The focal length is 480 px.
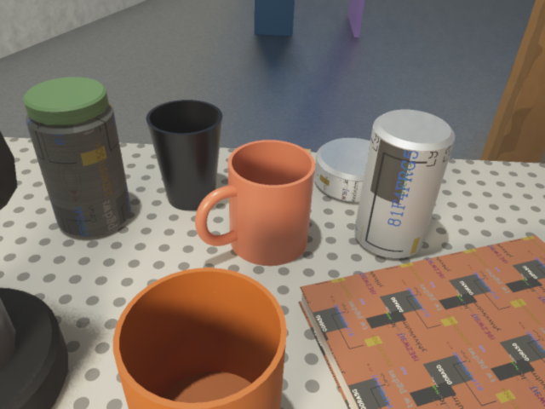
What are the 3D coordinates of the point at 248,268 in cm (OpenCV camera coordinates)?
(-2.2, 5.7, 42.9)

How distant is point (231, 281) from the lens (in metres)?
0.28

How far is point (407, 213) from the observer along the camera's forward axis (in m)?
0.41

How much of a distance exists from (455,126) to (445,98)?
11.38 inches

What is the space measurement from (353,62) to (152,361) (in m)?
2.59

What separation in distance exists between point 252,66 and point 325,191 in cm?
220.1

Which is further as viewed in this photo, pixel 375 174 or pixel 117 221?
pixel 117 221

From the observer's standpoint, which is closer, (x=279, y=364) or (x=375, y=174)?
(x=279, y=364)

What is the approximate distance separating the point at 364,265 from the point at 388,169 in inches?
3.78

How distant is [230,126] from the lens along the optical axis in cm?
204.8

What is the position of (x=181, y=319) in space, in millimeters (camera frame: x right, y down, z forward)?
(-57, 72, 301)

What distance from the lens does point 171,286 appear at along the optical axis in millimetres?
280

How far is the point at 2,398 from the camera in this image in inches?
11.34

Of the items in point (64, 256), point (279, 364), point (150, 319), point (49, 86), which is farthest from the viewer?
point (64, 256)

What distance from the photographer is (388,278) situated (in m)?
0.40

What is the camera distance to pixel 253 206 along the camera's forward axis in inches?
15.57

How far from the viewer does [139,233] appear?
0.46 metres
